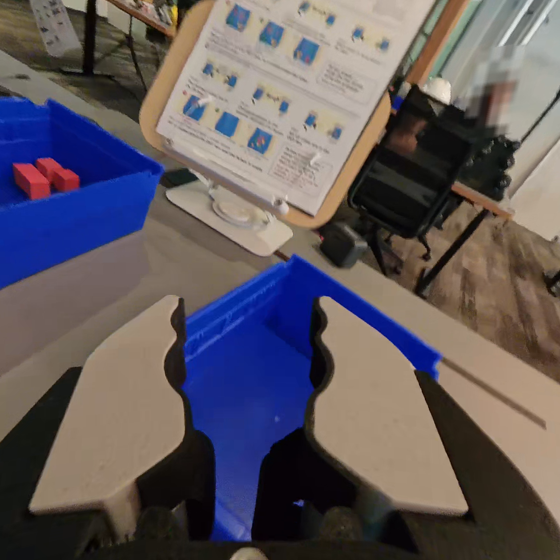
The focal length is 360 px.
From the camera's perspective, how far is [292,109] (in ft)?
1.885

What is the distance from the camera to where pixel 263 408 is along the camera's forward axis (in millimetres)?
377

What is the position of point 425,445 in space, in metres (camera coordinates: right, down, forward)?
(0.029, 0.034, 0.072)

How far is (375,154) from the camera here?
7.151 ft

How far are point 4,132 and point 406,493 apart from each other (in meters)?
0.628

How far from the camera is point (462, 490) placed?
6.3cm

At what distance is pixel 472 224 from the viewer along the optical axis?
8.256 feet

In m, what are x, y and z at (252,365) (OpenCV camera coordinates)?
(-0.035, 0.107, 0.422)

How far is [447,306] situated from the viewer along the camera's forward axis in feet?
8.534

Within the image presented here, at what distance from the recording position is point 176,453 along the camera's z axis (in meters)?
0.065

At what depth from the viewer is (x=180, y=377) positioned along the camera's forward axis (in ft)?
0.323

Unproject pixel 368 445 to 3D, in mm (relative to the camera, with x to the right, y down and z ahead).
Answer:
(18, 34, 71)

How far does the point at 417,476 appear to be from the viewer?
0.214ft

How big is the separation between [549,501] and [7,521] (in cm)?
60.2

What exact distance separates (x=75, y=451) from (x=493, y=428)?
0.601m

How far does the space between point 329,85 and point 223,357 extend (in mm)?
429
